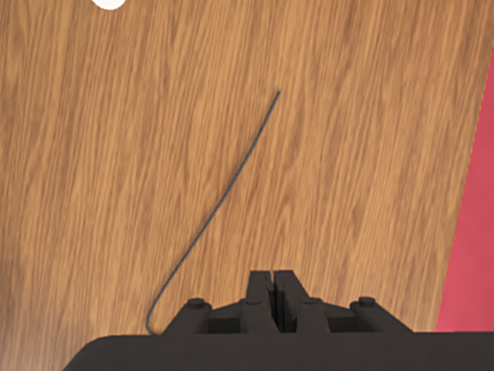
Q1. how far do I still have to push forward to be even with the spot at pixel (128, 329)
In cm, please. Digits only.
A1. 28.7

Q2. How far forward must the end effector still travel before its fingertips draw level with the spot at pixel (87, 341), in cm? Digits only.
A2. 28.7

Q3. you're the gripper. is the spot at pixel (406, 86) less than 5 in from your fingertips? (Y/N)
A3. N

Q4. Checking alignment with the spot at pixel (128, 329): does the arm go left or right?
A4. left

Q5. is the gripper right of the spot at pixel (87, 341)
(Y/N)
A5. Y

